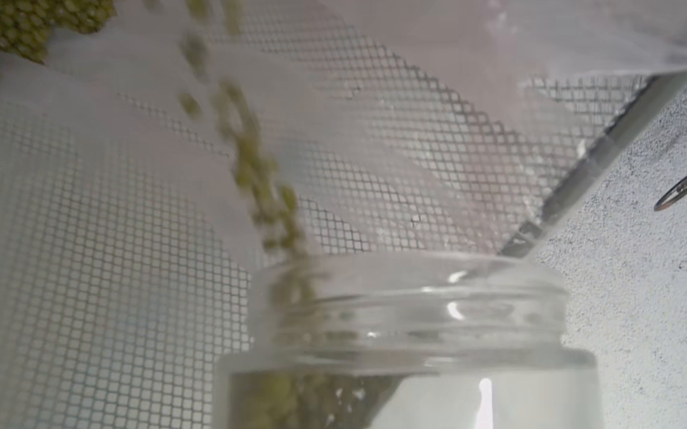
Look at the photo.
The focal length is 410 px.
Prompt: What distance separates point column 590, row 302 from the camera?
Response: Around 15 in.

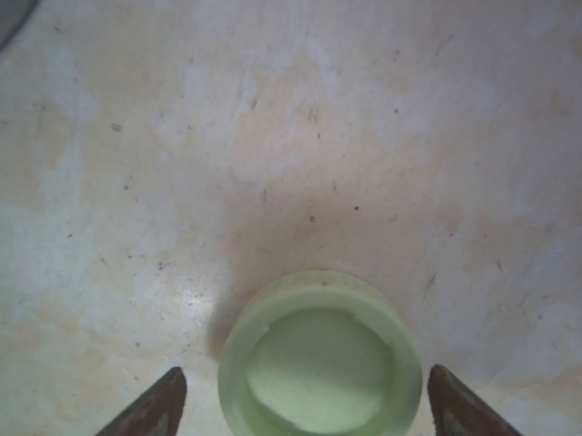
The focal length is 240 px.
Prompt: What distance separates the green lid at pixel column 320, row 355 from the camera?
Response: Around 4 in.

